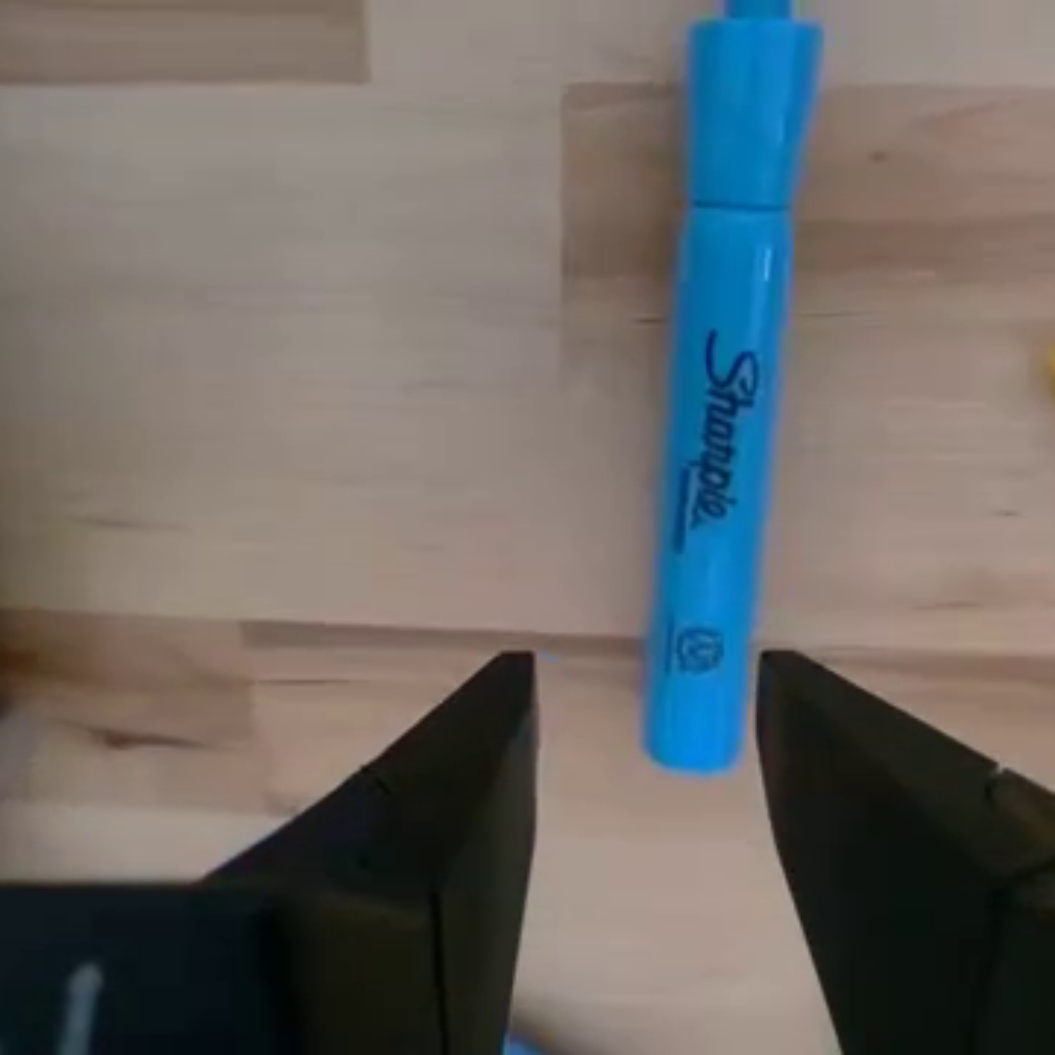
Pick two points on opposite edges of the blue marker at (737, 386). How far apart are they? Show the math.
True span ~ 1.6 cm
Opposite edges: (672, 382), (778, 389)
Span in the image = sqrt((778 - 672)**2 + (389 - 382)**2) = 106 px
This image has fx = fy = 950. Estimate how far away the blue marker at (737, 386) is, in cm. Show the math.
Distance = focal length * true span / span in the image = 950 * 1.6 / 106 = 14.3 cm
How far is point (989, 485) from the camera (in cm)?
15.9
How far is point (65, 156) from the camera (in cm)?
14.6
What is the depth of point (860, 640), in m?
0.172
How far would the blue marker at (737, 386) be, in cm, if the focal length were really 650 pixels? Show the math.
Distance = focal length * true span / span in the image = 650 * 1.6 / 106 = 9.8 cm
